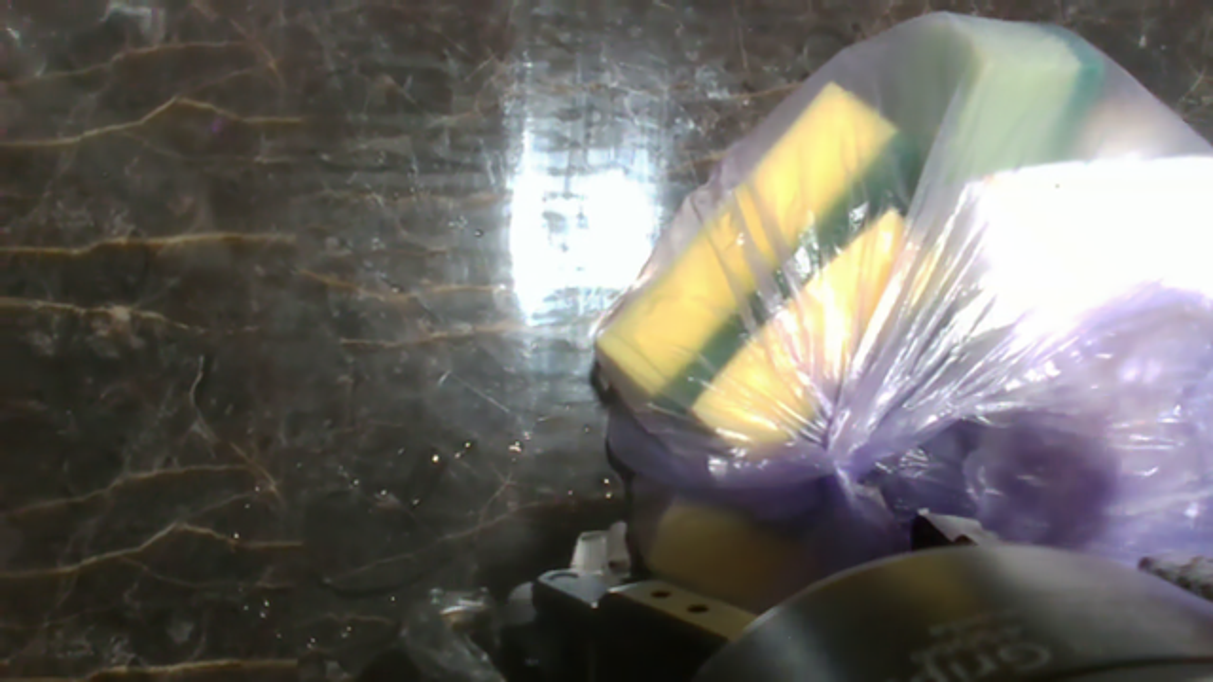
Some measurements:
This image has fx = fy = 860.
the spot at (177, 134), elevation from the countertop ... 0.0 centimetres.
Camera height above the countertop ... 30.6 centimetres.
